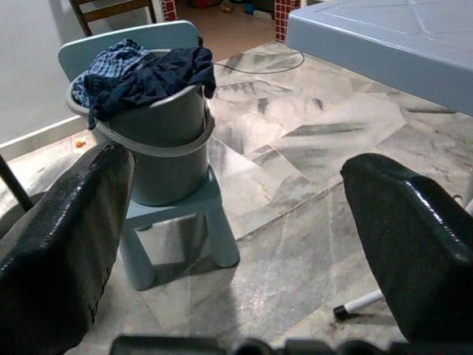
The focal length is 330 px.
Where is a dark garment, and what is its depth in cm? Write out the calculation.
Location: (182, 67)
Edges: (89, 100), (212, 68)
Size in the image = √((212 - 89)² + (100 - 68)²) = 127 px
True size ≈ 26.7 cm
Distance from the camera = focal length · true size / size in the image = 330 · 26.7 / 127 = 69.4 cm
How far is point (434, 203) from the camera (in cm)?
6.8
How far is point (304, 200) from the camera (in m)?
1.18
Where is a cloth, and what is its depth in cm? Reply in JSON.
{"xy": [124, 55], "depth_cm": 79.7}
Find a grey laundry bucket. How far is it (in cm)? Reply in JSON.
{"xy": [172, 141], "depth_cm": 69.9}
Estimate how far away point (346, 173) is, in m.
0.10
